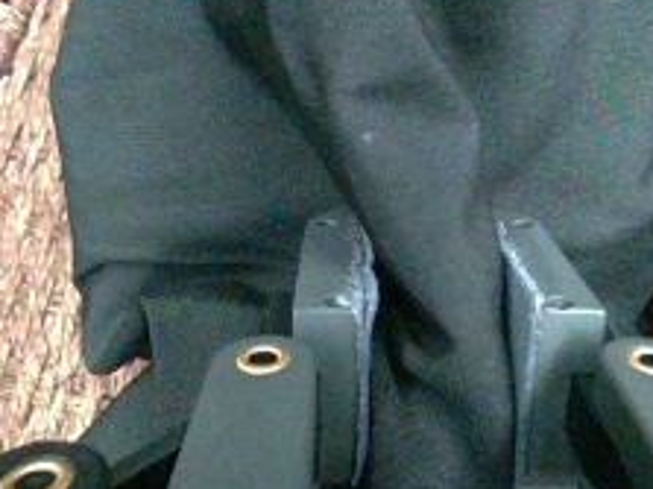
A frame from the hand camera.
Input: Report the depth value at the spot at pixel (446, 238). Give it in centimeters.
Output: 8.5 centimeters
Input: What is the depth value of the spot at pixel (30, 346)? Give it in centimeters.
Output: 21.3 centimeters
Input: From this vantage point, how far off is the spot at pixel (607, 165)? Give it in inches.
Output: 3.9 inches
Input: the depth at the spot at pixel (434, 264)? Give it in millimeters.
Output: 85 millimeters
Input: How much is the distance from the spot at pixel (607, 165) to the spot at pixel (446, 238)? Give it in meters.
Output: 0.034 meters
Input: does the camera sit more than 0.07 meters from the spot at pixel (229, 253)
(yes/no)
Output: Yes
